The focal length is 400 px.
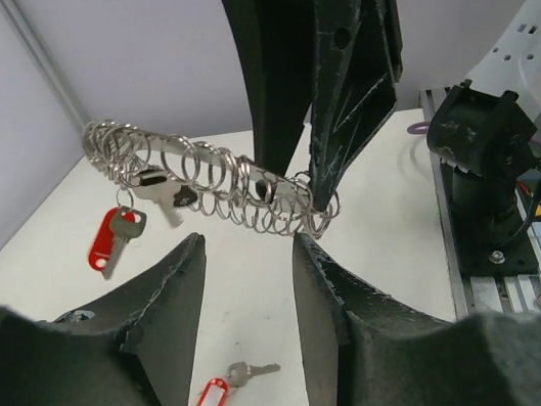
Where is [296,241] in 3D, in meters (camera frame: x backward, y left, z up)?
(-0.139, -0.009, -0.013)

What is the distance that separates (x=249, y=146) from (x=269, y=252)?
0.875 feet

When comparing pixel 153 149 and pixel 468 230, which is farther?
pixel 468 230

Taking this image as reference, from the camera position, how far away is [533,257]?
1.344ft

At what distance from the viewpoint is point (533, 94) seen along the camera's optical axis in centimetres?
37.1

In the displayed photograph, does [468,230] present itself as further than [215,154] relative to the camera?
Yes

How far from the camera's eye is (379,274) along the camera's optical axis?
17.57 inches

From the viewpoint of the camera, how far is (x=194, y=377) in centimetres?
40.6

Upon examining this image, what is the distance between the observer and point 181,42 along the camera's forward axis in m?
0.725

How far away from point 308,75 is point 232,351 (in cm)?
30.4

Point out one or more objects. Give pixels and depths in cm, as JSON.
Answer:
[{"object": "red oval plastic tag", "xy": [211, 405], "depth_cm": 38.0}]

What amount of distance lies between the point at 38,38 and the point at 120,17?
0.668 ft

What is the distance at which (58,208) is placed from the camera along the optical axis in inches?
28.83

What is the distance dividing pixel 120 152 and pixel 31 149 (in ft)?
2.373

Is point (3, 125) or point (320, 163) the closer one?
point (320, 163)

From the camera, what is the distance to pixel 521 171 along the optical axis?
39.9cm

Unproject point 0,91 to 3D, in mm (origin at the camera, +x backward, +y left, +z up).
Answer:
(-715, 507, 209)

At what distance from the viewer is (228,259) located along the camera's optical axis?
1.707 ft
